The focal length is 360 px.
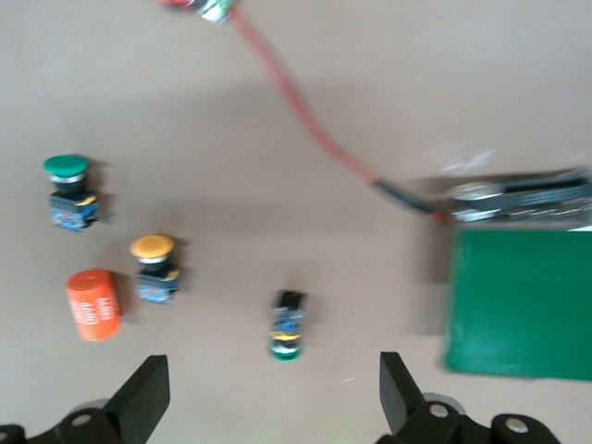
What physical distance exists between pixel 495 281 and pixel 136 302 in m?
0.417

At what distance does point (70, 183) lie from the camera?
0.370m

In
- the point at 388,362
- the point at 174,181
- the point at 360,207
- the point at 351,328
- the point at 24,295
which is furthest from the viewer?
the point at 24,295

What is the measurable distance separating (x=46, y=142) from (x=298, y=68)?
0.938 feet

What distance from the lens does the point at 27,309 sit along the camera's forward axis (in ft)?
1.691

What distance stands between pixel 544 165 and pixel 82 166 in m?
0.438

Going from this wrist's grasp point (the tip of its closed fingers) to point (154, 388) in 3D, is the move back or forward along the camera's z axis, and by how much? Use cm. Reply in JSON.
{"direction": "back", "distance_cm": 2.8}

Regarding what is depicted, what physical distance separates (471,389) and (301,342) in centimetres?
21.3

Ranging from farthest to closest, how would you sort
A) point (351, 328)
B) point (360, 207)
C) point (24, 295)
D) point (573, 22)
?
point (24, 295)
point (351, 328)
point (360, 207)
point (573, 22)

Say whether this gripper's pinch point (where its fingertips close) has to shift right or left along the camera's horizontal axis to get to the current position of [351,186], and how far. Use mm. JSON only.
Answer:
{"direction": "right", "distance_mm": 60}

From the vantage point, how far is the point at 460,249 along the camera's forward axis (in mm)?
281

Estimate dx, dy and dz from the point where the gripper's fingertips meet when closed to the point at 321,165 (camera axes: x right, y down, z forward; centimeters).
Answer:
(3.1, -11.9, 17.3)

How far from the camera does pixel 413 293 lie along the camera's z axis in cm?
38.3

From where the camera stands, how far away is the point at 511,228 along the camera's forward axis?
0.860 ft

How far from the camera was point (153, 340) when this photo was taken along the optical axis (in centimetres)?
49.5

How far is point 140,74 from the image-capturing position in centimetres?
33.0

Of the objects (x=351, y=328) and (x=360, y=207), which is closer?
(x=360, y=207)

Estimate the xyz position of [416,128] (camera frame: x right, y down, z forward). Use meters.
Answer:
(0.101, -0.084, 0.307)

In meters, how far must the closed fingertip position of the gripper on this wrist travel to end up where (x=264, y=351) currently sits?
0.317

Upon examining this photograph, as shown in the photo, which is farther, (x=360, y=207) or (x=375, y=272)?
(x=375, y=272)

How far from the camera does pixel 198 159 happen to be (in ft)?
1.176

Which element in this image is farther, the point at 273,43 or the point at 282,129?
the point at 282,129

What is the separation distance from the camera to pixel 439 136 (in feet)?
1.005

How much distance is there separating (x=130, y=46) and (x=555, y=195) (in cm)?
37.1

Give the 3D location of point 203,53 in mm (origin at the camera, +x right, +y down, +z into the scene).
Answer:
(-84, -151, 311)

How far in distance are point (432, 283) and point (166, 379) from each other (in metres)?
0.296

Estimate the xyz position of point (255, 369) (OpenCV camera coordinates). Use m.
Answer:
(-0.058, 0.193, 0.482)
